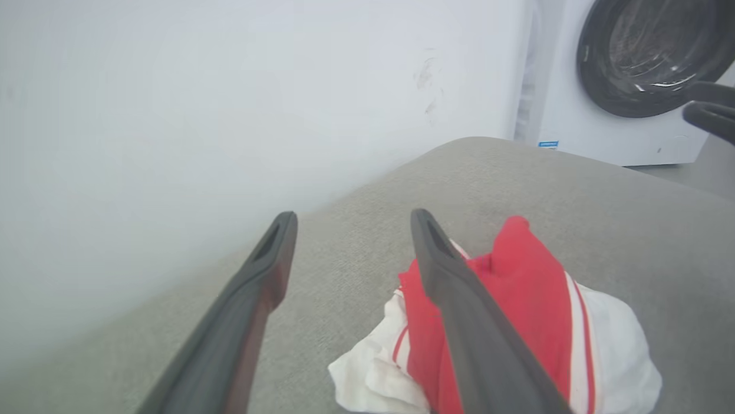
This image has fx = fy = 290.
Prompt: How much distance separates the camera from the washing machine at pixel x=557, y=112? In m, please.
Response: Approx. 1.066 m

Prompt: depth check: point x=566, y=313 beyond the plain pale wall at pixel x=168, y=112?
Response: Nope

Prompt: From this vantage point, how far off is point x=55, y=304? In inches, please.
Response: Approx. 16.2 in

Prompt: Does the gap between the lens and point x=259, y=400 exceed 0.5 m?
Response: Nope

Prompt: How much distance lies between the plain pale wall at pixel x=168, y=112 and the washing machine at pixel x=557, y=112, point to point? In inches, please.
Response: Approx. 48.4 in

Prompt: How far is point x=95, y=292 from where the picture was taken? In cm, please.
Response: Approx. 43.9 cm

